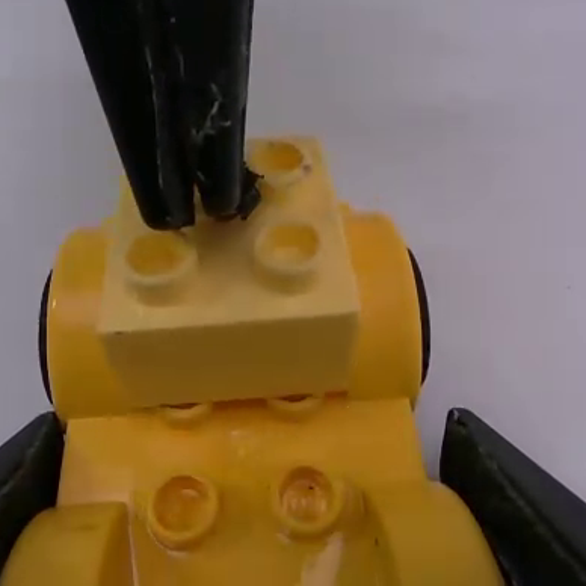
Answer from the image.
Query: Camera distance of the yellow car at pixel <236, 441>? (in cm)
Result: In this image, the depth of the yellow car at pixel <236, 441> is roughly 8.5 centimetres.
Query: What's the distance between the gripper's fingertips and the pale yellow block at pixel <230, 314>? (in cm)
Result: The pale yellow block at pixel <230, 314> is located 3.2 centimetres from the end effector's fingertips.
Query: What lateral correction lines the TCP up with the yellow car at pixel <236, 441>? (in cm)
Result: Measured sideways from the fingers, the position of the yellow car at pixel <236, 441> is 0.3 centimetres to the left.
